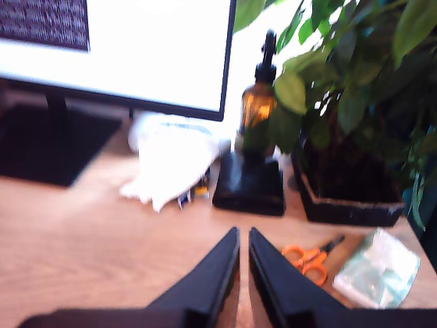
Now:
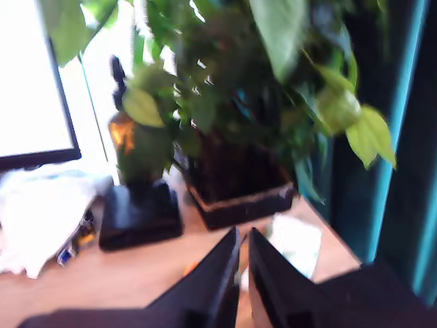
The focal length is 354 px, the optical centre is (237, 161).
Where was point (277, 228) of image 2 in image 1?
[376, 242]
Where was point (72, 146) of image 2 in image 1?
[218, 109]
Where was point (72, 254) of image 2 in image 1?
[190, 201]
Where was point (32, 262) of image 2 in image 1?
[156, 196]
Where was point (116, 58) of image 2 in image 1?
[273, 34]
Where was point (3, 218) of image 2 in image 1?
[141, 151]
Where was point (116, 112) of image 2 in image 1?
[254, 83]
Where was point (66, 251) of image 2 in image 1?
[186, 196]
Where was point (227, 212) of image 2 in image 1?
[332, 209]
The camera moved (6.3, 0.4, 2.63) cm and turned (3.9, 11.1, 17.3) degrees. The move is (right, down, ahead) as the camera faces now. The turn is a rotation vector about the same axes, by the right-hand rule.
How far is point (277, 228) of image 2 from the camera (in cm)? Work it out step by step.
In image 1: (376, 242)
Lens distortion: small
With the camera's turn undone = (376, 242) rotated by (-3.9, -11.1, -17.3) degrees = (324, 229)
Parallax in x = 324 - 277 = 47 px
Pixels from centre = 324 - 237 = 87 px
Depth = (focal length × move right - pixels from centre × move ahead) / parallax = (354 × 6.3 - 87 × 2.63) / 47 = (2230.2 - 228.81) / 47 = 2001.39 / 47 = 42.6 cm
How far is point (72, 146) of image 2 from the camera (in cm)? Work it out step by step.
In image 1: (218, 109)
Lens distortion: small
With the camera's turn undone = (218, 109) rotated by (-3.9, -11.1, -17.3) degrees = (137, 150)
Parallax in x = 137 - 72 = 65 px
Pixels from centre = 137 - 237 = -100 px
Depth = (focal length × move right - pixels from centre × move ahead) / parallax = (354 × 6.3 - (-100) × 2.63) / 65 = (2230.2 - (-263)) / 65 = 2493.2 / 65 = 38.4 cm
